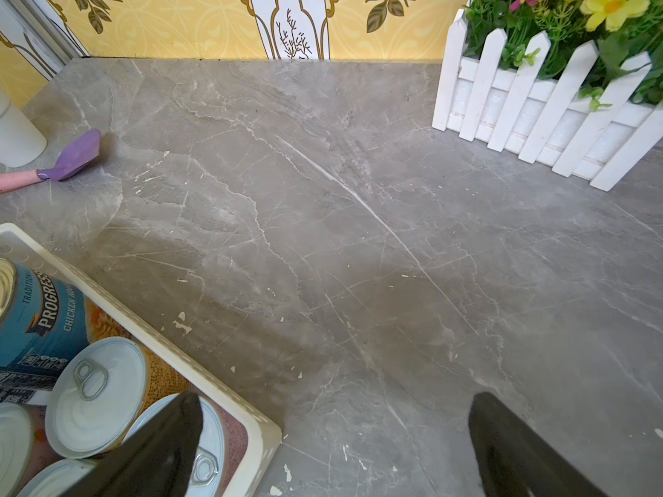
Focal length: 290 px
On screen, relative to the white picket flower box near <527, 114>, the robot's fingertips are lower.
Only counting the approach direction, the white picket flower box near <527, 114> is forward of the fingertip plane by 26.7 cm.
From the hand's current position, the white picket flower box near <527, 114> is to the right.
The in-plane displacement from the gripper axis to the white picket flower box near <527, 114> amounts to 20.5 cm to the right and 6.6 cm up.
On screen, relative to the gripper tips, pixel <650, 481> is lower.
